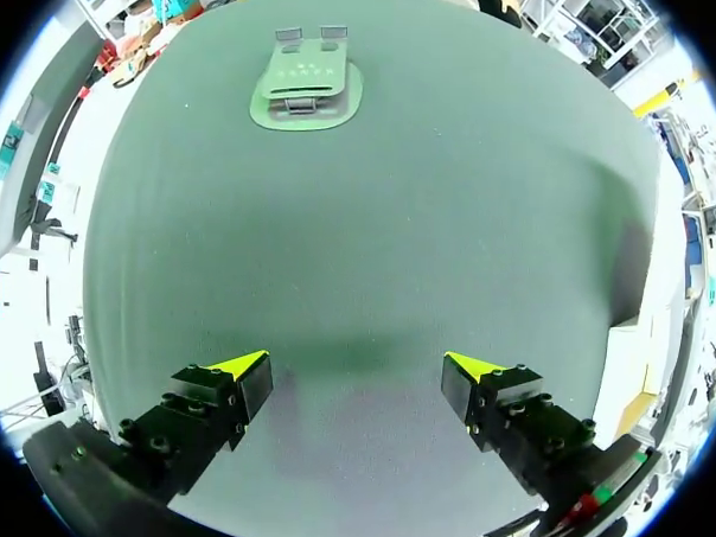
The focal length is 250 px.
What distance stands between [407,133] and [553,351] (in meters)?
0.20

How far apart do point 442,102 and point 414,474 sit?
28.0 centimetres

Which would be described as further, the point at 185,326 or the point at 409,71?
the point at 409,71

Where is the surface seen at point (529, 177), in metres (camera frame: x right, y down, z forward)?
(0.136, -0.072, 0.156)

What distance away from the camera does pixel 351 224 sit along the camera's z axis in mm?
143

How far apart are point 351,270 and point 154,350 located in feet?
0.50

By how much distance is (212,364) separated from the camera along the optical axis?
13.0cm

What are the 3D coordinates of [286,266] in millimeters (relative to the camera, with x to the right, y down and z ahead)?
(-41, -1, 139)

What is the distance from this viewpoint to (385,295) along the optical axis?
14.1cm

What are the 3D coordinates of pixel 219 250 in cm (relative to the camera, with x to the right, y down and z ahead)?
(-8.4, -1.1, 13.6)

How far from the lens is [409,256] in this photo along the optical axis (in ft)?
0.47

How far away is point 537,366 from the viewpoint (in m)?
0.14

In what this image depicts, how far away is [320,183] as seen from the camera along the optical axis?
0.14 metres

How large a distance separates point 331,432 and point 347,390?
0.106ft

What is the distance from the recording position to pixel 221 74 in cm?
14.6

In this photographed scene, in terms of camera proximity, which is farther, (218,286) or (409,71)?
(409,71)

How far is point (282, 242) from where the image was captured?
0.14m

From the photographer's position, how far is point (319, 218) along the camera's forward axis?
0.466 feet

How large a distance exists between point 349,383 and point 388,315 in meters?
0.05

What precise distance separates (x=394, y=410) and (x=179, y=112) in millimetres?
282
